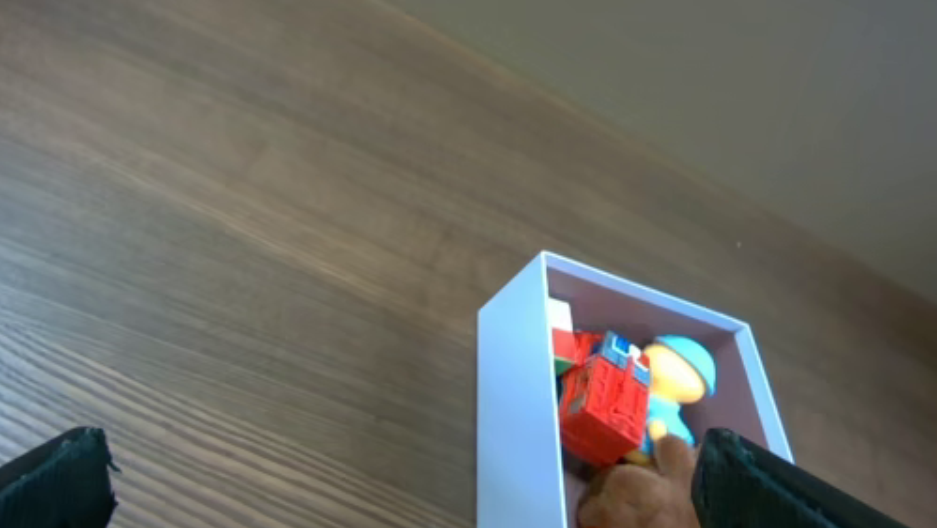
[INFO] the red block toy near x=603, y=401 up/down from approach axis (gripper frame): down: 7.6 inches
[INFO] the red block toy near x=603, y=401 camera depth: 15.4 inches
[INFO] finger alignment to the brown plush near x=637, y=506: right: 5.5 inches, down: 9.2 inches
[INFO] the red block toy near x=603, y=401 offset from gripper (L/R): right: 5.0 inches
